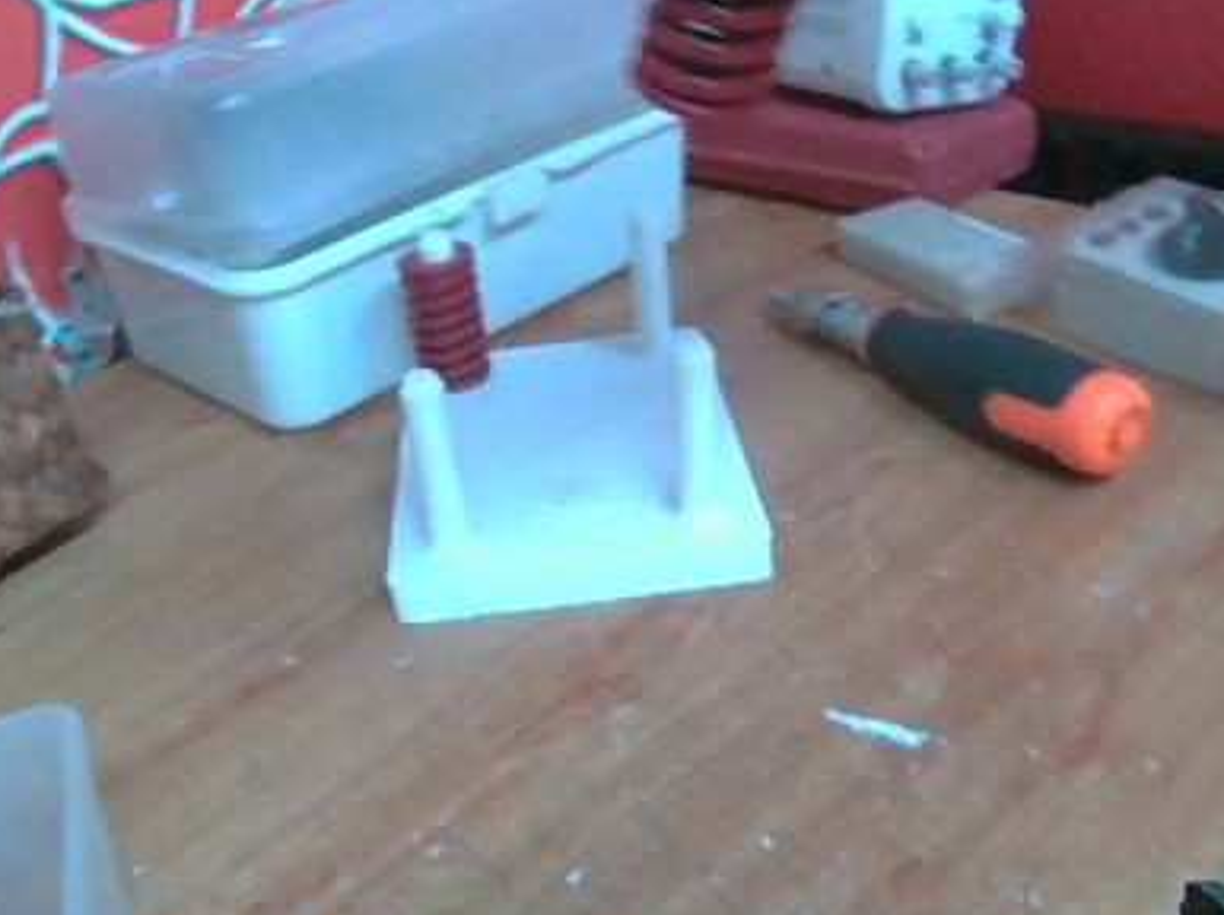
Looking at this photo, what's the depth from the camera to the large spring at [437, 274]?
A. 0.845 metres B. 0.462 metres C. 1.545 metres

B

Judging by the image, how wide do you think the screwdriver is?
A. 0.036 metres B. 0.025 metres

A

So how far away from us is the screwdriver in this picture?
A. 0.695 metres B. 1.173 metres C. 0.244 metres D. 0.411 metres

D

